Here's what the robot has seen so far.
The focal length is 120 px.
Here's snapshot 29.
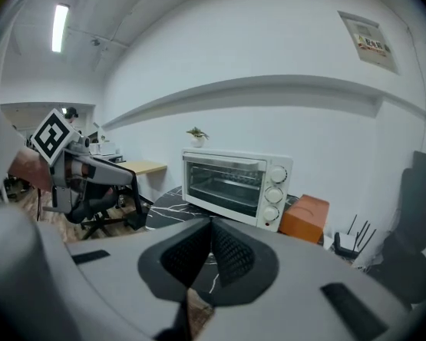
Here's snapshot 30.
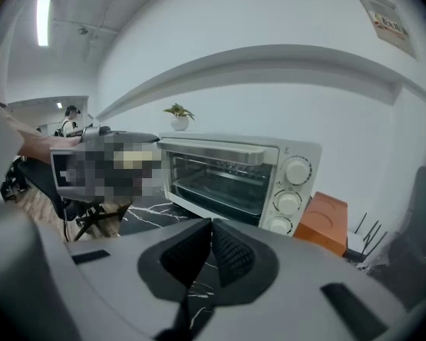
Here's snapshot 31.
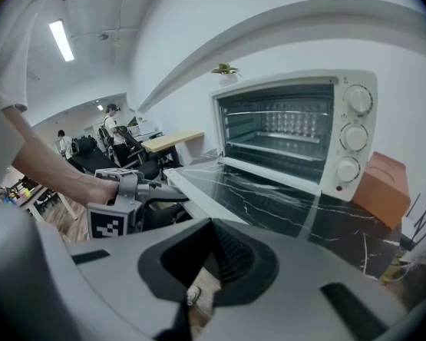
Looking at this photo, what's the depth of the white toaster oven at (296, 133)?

15.3 inches

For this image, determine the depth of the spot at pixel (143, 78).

66.9 inches

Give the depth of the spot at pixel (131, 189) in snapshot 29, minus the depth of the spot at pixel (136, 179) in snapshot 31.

72.2 inches

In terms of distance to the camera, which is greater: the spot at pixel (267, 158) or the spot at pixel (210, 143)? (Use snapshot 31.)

The spot at pixel (210, 143)

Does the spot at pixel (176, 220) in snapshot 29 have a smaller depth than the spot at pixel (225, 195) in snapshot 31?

No

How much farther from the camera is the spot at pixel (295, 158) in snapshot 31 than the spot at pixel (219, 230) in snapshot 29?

5.6 inches

